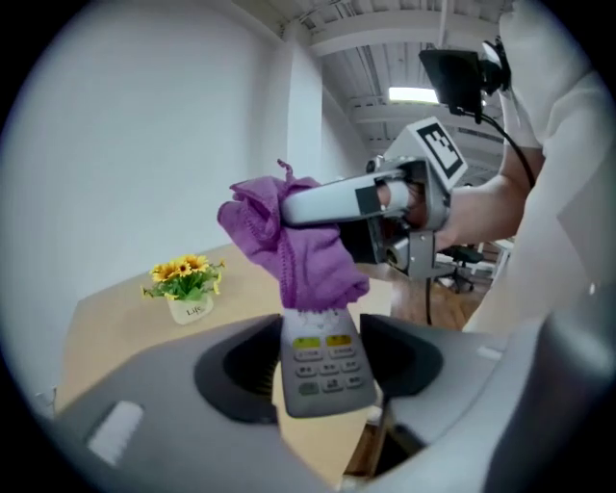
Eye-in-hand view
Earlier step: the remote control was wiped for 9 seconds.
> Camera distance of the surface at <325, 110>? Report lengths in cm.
roughly 161 cm
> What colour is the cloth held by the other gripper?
Purple
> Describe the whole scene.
A gripper in the foreground holds a remote control while a second hand-held gripper presses a cloth against it. Behind them is a table with a small pot of yellow flowers, next to a plain white wall. A person stands on the right, and the room has a white ceiling with exposed beams.
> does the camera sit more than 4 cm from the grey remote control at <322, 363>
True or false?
true
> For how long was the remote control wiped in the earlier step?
9 seconds
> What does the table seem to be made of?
The table seems to be made of light-coloured wood or a wood-look board.
